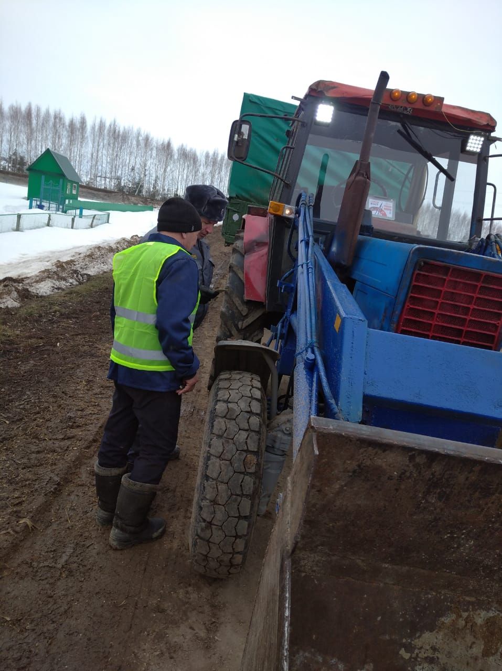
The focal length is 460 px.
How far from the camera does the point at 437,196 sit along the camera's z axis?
145 inches

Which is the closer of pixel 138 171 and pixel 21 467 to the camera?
pixel 21 467

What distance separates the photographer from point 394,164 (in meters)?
3.62

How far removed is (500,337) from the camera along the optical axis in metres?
2.17

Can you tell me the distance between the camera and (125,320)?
7.90ft

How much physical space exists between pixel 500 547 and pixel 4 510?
2.53m

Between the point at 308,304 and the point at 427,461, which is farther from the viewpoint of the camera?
the point at 308,304

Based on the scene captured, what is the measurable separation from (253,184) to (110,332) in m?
4.41

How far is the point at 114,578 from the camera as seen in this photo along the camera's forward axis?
92.2 inches

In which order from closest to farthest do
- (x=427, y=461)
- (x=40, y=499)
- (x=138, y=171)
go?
1. (x=427, y=461)
2. (x=40, y=499)
3. (x=138, y=171)

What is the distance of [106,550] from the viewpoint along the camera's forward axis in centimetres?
252

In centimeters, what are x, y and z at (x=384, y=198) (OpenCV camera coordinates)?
(107, -109, 364)

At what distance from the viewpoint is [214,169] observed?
75562 mm

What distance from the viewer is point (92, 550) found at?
8.20 feet

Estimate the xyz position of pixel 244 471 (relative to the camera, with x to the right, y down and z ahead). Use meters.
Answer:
(-0.03, 0.66, 2.20)

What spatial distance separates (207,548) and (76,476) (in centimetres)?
124

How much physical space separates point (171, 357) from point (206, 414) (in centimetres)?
42

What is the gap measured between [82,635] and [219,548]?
27.1 inches

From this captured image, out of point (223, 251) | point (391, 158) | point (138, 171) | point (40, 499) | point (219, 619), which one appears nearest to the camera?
point (219, 619)

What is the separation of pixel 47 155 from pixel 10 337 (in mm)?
31082

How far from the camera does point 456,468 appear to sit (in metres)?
1.23

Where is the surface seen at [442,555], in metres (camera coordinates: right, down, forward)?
(0.56, 0.65, 1.34)
